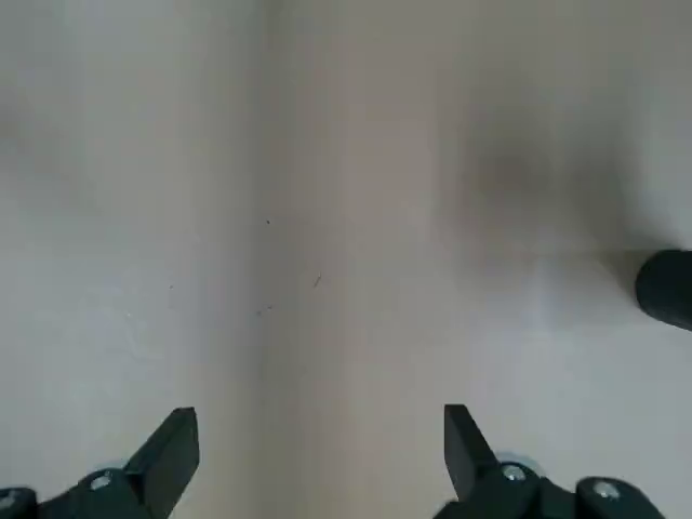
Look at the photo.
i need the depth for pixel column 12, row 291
Around 560 millimetres.
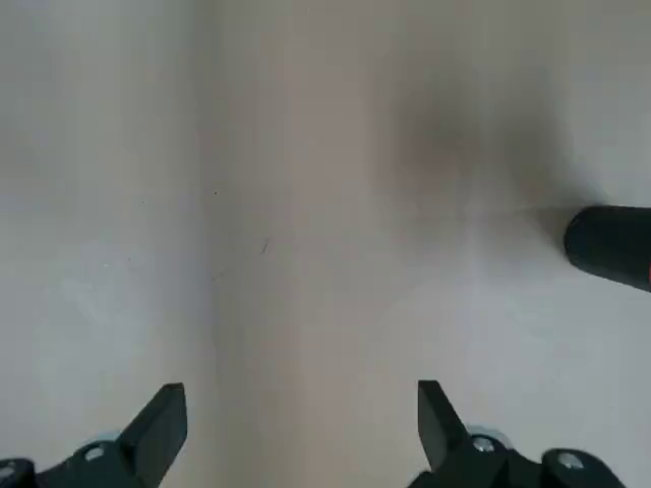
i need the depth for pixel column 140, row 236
Around 544 millimetres.
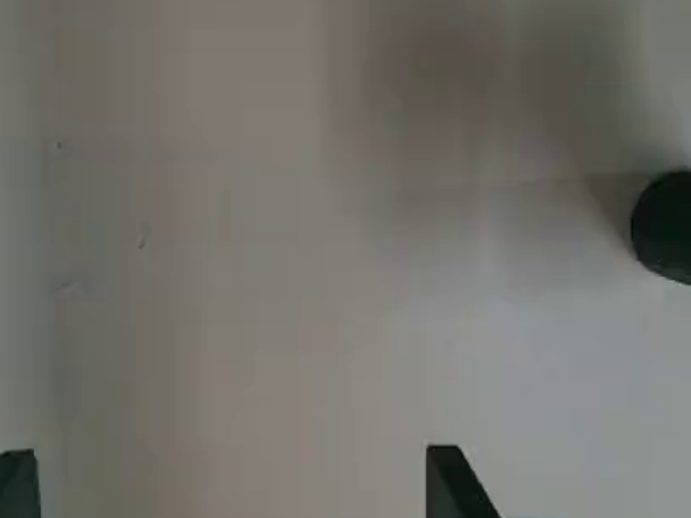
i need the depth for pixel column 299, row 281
Around 549 millimetres.
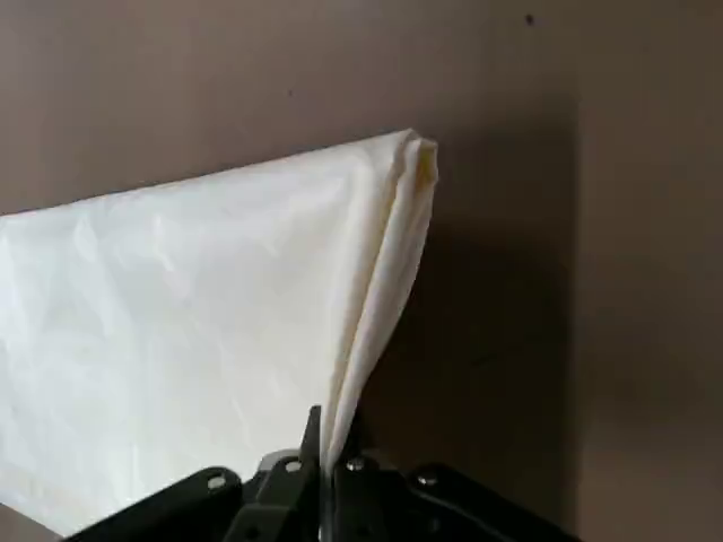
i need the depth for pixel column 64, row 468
Around 295 millimetres.
